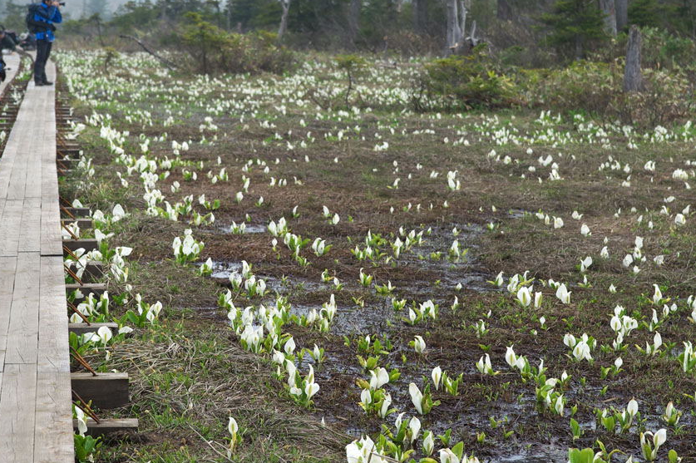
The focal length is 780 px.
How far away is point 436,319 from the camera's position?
5131 mm

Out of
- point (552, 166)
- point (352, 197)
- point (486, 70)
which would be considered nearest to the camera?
point (352, 197)

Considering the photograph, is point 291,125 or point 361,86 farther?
point 361,86

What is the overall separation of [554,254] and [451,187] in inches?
108

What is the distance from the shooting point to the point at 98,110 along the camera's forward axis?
50.6 ft

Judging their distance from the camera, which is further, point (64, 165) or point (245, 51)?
point (245, 51)

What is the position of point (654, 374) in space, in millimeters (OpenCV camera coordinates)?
(1698, 791, 4342)

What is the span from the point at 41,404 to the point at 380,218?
5.18 m

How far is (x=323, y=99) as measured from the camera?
1905 cm

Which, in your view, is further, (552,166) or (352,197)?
(552,166)

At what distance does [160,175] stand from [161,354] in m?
5.62

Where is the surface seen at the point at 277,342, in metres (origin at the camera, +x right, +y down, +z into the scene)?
(-0.40, 0.63, 4.48)

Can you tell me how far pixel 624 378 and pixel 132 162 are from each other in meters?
7.16

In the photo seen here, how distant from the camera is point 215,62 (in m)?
25.4

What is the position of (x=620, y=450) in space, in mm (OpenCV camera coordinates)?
(1224, 985, 3531)

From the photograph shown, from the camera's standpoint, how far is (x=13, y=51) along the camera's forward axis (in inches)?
1223

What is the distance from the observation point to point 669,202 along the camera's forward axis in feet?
28.2

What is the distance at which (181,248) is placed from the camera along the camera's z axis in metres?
6.30

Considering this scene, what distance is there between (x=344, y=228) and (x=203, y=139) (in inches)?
220

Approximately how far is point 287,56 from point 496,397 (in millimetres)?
23744

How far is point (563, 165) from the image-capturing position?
35.7 feet

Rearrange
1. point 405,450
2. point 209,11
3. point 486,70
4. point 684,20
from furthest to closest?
point 209,11 > point 684,20 > point 486,70 > point 405,450

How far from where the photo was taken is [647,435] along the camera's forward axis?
11.8ft
